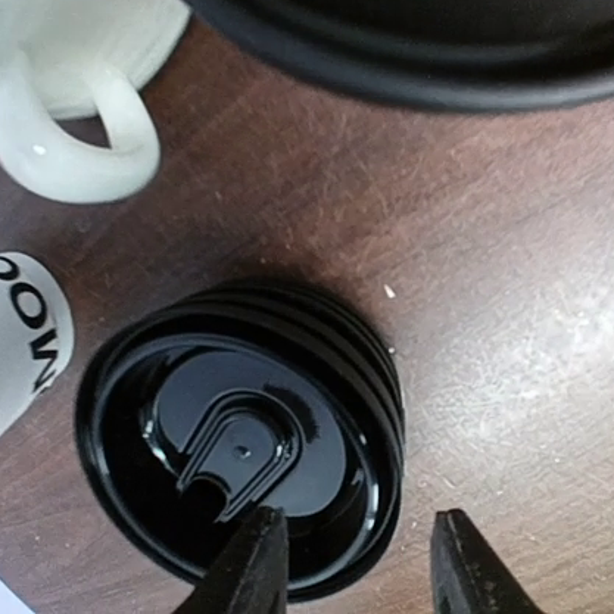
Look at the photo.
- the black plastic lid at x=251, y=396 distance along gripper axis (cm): 4.0
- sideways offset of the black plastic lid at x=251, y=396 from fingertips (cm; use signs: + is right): -2.9
